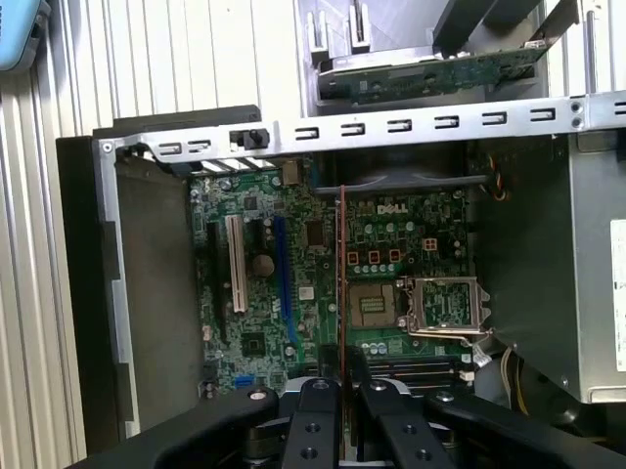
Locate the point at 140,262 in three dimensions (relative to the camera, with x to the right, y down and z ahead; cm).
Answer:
(-12.2, 1.7, 27.1)

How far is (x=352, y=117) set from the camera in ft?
0.60

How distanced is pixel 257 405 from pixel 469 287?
0.852ft

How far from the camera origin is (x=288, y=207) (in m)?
0.35

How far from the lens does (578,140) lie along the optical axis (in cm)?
19.1

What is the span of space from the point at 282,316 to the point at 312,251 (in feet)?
0.21

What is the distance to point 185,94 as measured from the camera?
0.36 m

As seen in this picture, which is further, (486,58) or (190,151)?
(486,58)

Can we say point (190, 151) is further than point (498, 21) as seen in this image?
No

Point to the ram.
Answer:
[340,274]

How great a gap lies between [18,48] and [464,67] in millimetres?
374

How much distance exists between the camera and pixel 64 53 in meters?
0.36

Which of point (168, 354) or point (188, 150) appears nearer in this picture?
point (188, 150)

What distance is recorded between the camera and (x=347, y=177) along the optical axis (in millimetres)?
206

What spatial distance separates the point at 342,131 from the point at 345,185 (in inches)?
1.23

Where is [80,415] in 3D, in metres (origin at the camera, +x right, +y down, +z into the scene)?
(-0.230, 0.175, 0.378)

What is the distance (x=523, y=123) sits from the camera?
0.18m

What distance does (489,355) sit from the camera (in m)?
0.34
